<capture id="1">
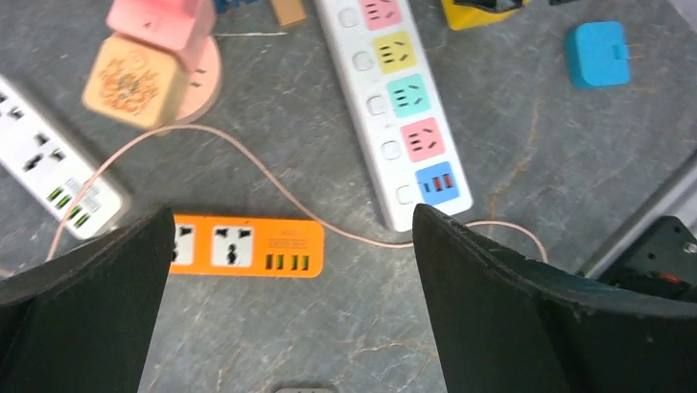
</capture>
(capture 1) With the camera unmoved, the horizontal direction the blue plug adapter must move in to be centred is left.
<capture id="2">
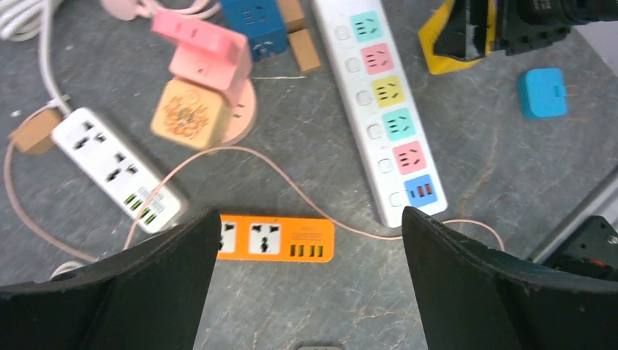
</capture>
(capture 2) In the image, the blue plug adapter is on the right.
